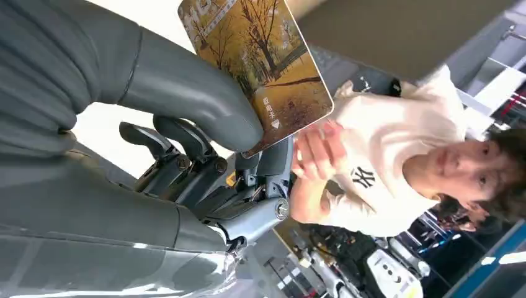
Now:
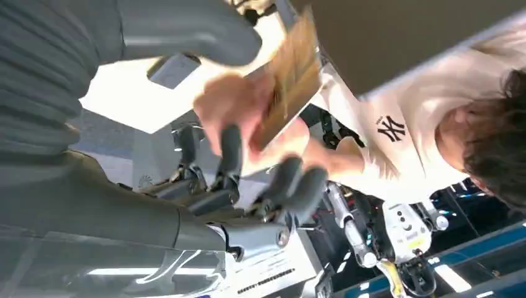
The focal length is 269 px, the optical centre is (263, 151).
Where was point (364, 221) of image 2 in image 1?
[355, 286]
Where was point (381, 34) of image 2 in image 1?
[408, 48]
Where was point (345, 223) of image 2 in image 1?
[338, 291]
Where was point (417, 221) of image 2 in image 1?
[403, 271]
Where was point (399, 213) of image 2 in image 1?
[384, 266]
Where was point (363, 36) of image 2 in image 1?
[397, 52]
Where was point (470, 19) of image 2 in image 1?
[459, 31]
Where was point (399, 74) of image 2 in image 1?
[435, 62]
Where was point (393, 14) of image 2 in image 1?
[409, 39]
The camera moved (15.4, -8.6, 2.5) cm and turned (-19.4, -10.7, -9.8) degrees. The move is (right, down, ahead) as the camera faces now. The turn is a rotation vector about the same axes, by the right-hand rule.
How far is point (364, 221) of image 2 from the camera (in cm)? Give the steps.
Match in image 1: (355, 286)
Lens distortion: small
Corrected for the turn = (355, 286) rotated by (19.4, 10.7, 9.8) degrees = (385, 208)
Disparity in x = 385 - 364 = 21 px
Pixels from centre = 385 - 263 = 122 px
Depth = (focal length * move right - pixels from centre * move ahead) / disparity = (269 * 15.4 - 122 * 2.5) / 21 = (4142.6 - 305) / 21 = 3837.6 / 21 = 182.7 cm
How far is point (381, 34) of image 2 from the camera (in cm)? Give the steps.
Match in image 1: (408, 48)
Lens distortion: small
Corrected for the turn = (408, 48) rotated by (19.4, 10.7, 9.8) degrees = (559, -61)
Disparity in x = 559 - 381 = 178 px
Pixels from centre = 559 - 263 = 296 px
Depth = (focal length * move right - pixels from centre * move ahead) / disparity = (269 * 15.4 - 296 * 2.5) / 178 = (4142.6 - 740) / 178 = 3402.6 / 178 = 19.1 cm
